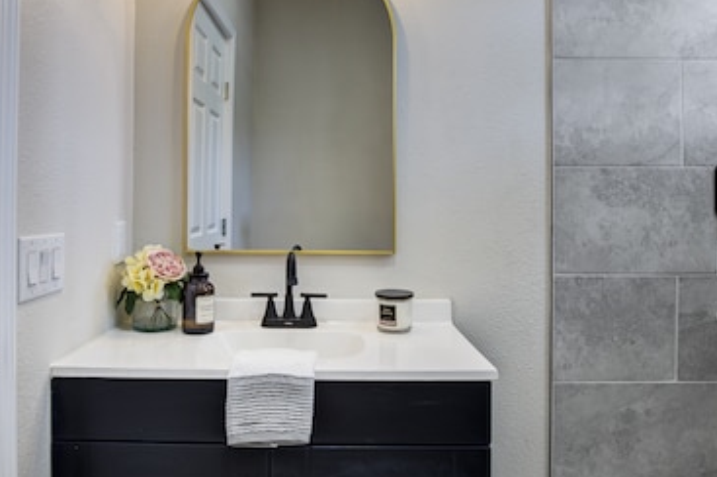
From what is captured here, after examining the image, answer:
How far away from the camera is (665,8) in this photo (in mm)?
1728

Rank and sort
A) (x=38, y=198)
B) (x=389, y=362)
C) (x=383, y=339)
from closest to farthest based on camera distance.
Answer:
(x=38, y=198), (x=389, y=362), (x=383, y=339)

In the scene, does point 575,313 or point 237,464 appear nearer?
point 237,464

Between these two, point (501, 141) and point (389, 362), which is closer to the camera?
point (389, 362)

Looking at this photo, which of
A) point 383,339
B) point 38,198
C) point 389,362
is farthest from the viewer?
point 383,339

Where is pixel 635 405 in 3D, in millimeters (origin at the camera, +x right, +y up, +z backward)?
(781, -465, -1806)

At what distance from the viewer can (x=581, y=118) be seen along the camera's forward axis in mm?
1743

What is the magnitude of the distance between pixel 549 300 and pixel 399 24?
0.91 metres

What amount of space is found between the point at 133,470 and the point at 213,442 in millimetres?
175

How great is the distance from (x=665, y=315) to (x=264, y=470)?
1.22 metres

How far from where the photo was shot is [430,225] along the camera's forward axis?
1768 millimetres

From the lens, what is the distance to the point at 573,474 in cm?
180

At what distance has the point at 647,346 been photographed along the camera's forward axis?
5.91 feet

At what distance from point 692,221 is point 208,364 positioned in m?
1.41

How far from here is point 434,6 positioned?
172 centimetres

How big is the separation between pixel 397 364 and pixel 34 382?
752 millimetres

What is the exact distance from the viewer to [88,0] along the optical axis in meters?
1.35

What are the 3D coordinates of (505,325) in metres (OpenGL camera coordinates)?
(0.42, -0.24, -1.79)

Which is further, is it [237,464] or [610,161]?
[610,161]

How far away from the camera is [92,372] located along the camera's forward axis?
49.0 inches

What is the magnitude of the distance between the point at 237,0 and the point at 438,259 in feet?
3.17

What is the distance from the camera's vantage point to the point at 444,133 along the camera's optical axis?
5.74 ft

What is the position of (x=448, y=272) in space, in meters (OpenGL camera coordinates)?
(0.26, -0.09, -1.78)
